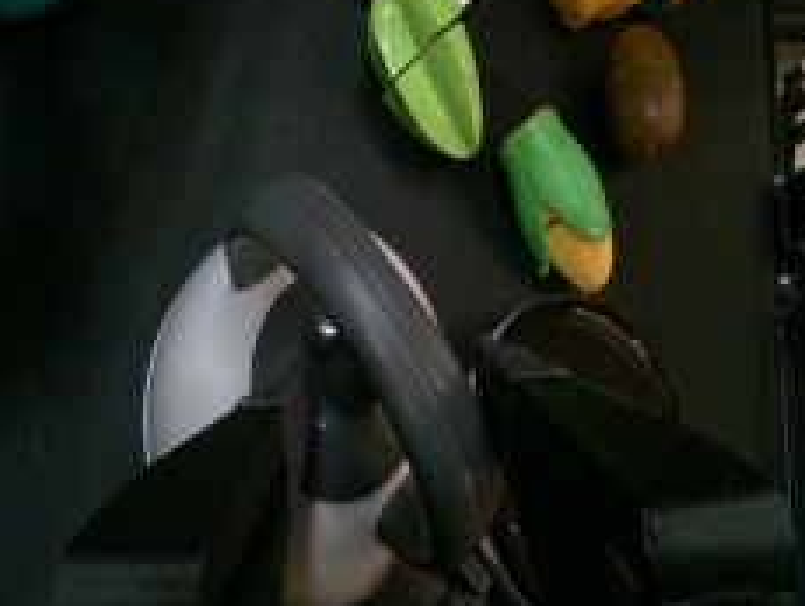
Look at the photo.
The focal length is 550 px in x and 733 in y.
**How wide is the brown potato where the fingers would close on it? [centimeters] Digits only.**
4.0

